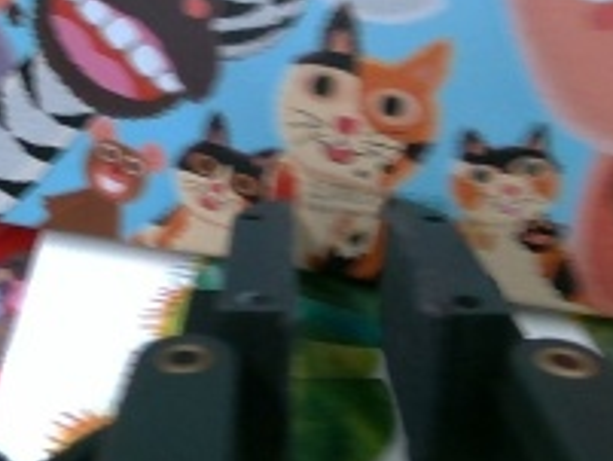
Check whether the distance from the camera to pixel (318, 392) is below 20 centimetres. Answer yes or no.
Yes.
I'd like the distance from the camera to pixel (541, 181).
Pixel (541, 181) sits about 9.6 centimetres away.
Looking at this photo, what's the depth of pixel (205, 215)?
10.5 centimetres or so.
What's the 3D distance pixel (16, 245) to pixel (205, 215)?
It comes to 6.3 centimetres.
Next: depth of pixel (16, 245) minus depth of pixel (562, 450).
My estimate is 8.8 centimetres.
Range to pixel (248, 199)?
About 10.3 centimetres.
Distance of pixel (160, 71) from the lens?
About 9.8 centimetres.
